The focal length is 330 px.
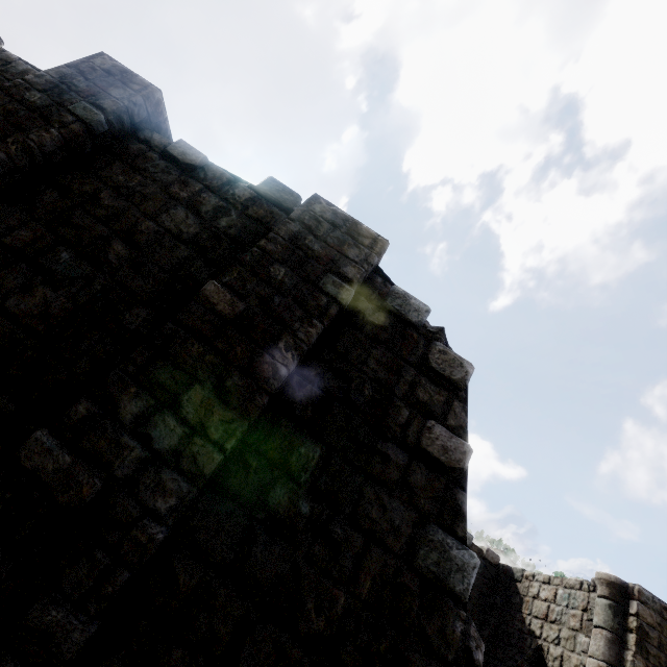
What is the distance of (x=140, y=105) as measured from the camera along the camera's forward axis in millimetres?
4992

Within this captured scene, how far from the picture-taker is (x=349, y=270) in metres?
4.19

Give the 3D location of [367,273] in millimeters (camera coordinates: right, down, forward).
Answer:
(445, -787, 4379)

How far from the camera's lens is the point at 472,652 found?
2938 mm

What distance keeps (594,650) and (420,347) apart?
894cm

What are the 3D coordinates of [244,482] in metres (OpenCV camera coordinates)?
(-0.86, 1.44, 3.23)

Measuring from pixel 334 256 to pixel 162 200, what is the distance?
257 cm

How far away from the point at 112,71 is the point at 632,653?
14.7 m

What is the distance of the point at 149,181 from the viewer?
187 inches

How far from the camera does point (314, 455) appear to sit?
3465mm

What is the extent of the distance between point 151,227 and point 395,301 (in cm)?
338

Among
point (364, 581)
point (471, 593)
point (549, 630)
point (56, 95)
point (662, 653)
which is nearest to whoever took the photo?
point (364, 581)

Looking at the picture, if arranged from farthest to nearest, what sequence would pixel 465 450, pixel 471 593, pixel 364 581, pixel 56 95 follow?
pixel 471 593, pixel 56 95, pixel 465 450, pixel 364 581

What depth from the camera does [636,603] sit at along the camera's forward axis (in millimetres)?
7523

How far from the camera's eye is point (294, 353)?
3516mm

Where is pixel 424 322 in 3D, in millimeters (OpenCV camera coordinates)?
(1243, -149, 4547)

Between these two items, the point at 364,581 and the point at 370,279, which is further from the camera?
the point at 370,279

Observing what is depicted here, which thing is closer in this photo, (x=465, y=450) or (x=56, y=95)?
(x=465, y=450)

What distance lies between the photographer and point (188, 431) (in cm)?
296

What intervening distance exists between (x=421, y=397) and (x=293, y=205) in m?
3.34

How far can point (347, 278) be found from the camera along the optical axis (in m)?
4.12

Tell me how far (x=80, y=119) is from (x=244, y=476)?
5.13m

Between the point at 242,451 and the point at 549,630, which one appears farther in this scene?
the point at 549,630
